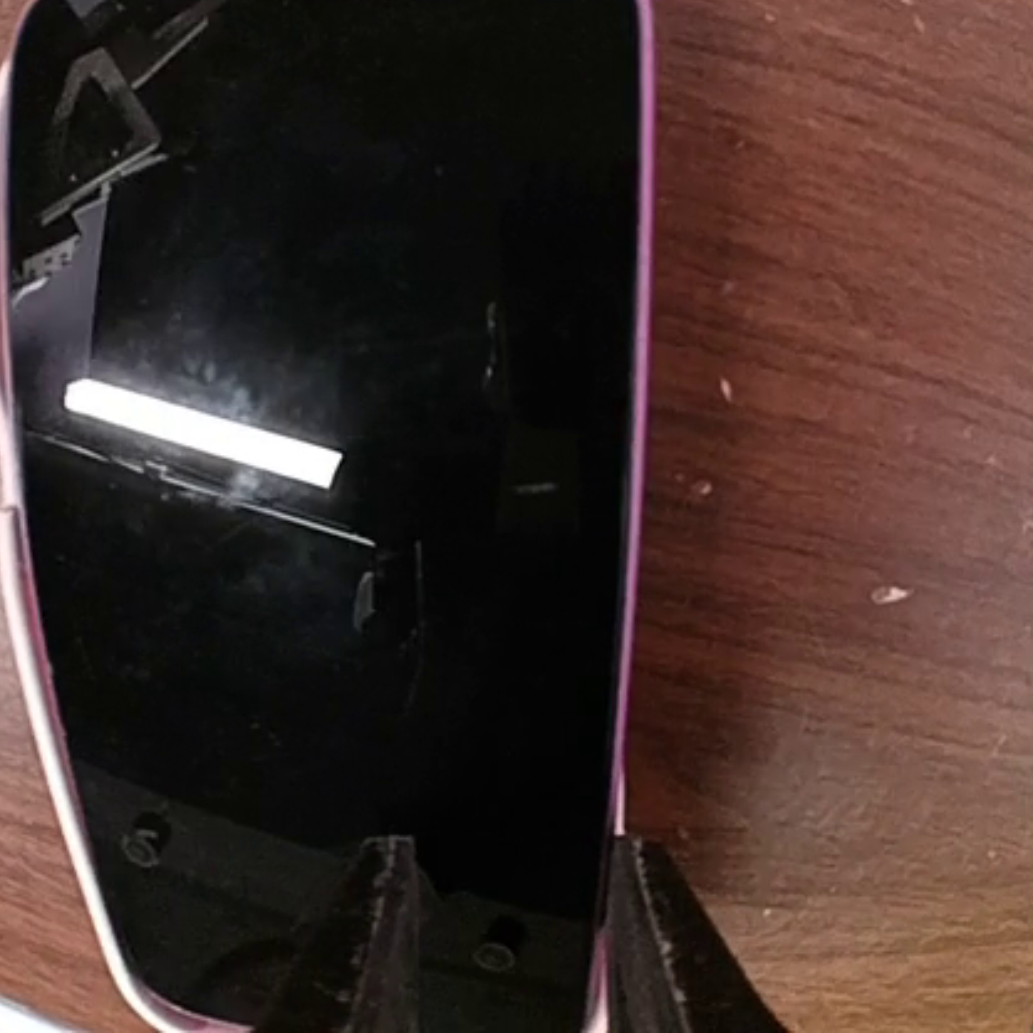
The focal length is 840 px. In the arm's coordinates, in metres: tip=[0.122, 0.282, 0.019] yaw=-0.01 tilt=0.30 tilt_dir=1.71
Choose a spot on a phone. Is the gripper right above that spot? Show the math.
Phone: pixel (318, 172)
Spot straight below the gripper: (523, 883)
Gap right in the image ≈ -0.018 m
Gap up in the image ≈ 0.081 m
Image right, in the arm's axes = (cos(yaw), sin(yaw)) = (cos(-0.01), sin(-0.01)) = (1.000, -0.010)
Image up, in the arm's axes = (-sin(yaw), cos(yaw)) = (0.010, 1.000)
Move = gap right * image right + gap up * image up = -0.018 * (1.000, -0.010) + 0.081 * (0.010, 1.000) = (-0.017, 0.081) m
New position = tip + move = (0.122, 0.282) + (-0.017, 0.081) = (0.105, 0.363) m
Length of the move = sqrt((-0.017)^2 + 0.081^2) = 0.083 m
Lined up (within 0.02 m)? 0.083 >= 0.02, so no
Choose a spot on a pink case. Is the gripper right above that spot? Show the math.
Pink case: pixel (21, 580)
Spot straight below the gripper: (523, 883)
Gap right in the image ≈ -0.059 m
Gap up in the image ≈ 0.038 m
Image right, in the arm's axes = (cos(yaw), sin(yaw)) = (cos(-0.01), sin(-0.01)) = (1.000, -0.010)
Image up, in the arm's axes = (-sin(yaw), cos(yaw)) = (0.010, 1.000)
Move = gap right * image right + gap up * image up = -0.059 * (1.000, -0.010) + 0.038 * (0.010, 1.000) = (-0.059, 0.039) m
New position = tip + move = (0.122, 0.282) + (-0.059, 0.039) = (0.063, 0.321) m
Length of the move = sqrt((-0.059)^2 + 0.039^2) = 0.071 m
Lined up (within 0.02 m)? 0.071 >= 0.02, so no
